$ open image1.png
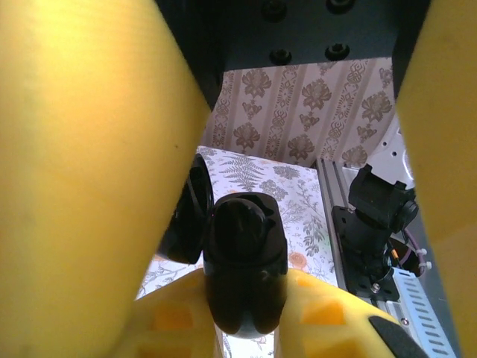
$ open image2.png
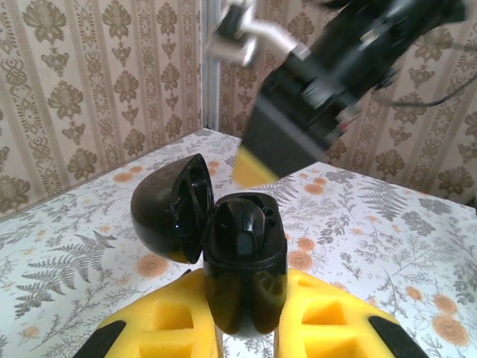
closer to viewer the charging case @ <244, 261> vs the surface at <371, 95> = The charging case @ <244, 261>.
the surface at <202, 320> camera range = 62 millimetres.
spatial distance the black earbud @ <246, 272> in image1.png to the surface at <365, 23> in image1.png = 66 millimetres.
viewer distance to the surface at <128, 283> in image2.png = 392 millimetres.
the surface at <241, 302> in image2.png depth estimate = 62 millimetres.
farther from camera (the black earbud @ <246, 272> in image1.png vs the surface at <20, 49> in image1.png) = The black earbud @ <246, 272> in image1.png.
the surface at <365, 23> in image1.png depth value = 71 millimetres.
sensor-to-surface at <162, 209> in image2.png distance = 62 millimetres.
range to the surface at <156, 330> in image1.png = 61 millimetres.
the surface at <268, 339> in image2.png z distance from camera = 338 millimetres.
